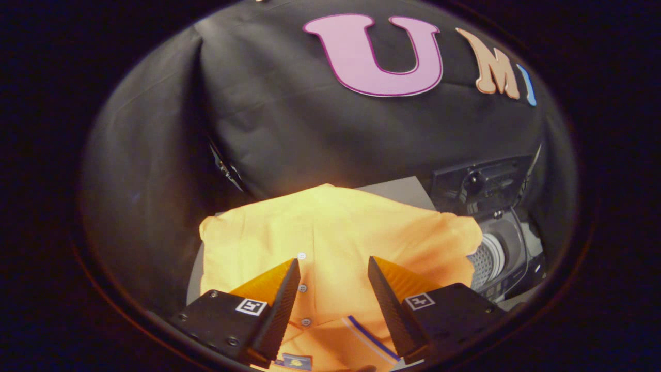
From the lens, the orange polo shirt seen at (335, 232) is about 180 mm away.
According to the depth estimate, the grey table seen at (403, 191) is 215 mm from the camera.
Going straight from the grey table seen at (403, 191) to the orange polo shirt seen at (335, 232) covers 110 mm.
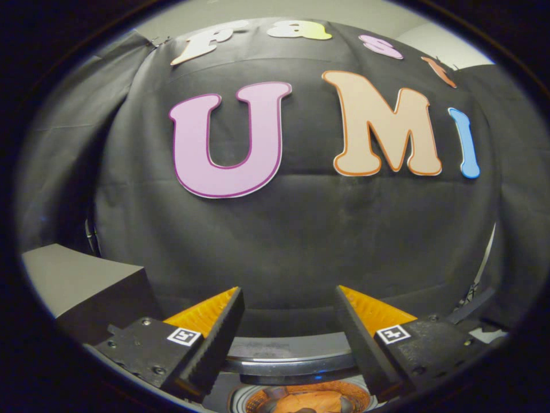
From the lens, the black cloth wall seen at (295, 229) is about 282 mm away.
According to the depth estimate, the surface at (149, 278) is 303 mm from the camera.
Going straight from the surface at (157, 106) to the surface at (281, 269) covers 456 mm.
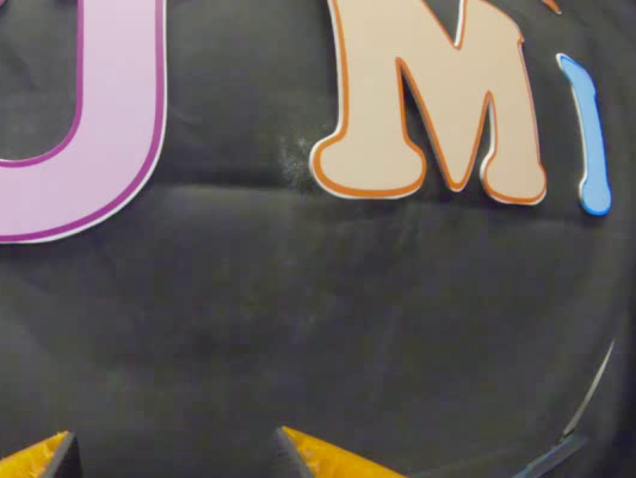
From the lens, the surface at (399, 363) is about 342 mm away.
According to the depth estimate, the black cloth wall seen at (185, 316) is 266 mm from the camera.
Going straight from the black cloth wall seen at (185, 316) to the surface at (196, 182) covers 111 mm.
